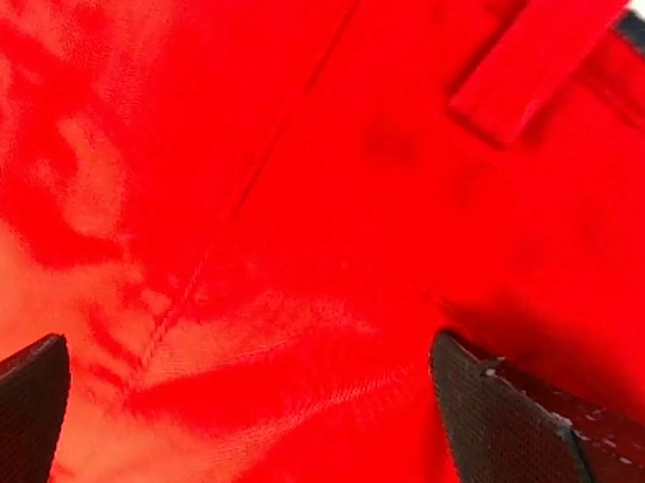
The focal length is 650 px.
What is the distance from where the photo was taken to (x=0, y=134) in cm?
13.8

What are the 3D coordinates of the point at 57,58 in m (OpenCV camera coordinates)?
(-0.056, -0.039, 0.132)

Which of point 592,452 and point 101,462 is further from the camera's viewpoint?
point 101,462

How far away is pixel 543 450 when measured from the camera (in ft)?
0.321

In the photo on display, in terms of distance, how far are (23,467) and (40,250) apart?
52 millimetres

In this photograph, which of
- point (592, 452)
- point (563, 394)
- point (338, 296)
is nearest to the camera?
point (592, 452)

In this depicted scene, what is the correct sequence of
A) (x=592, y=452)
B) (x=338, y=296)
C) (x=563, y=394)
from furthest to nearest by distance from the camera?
(x=338, y=296) → (x=563, y=394) → (x=592, y=452)

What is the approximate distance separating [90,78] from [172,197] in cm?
3.0

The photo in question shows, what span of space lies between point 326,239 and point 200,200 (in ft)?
0.092

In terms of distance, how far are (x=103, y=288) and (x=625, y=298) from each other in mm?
109

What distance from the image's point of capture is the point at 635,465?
0.253 feet

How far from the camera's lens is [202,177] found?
0.446 ft

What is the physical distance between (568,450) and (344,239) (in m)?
0.060

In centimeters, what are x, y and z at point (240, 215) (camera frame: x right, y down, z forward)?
(-1.8, -0.5, 13.7)

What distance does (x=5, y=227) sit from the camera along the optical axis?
0.475ft

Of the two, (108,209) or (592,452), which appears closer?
(592,452)

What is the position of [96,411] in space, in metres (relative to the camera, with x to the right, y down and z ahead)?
(-0.057, 0.042, 0.156)

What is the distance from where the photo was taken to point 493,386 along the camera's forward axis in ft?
0.385

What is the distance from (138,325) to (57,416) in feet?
0.088

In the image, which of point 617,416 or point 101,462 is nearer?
point 617,416

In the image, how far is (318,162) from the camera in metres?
0.131

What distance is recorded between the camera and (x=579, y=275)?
4.89 inches

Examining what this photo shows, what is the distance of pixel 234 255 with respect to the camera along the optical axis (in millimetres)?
139
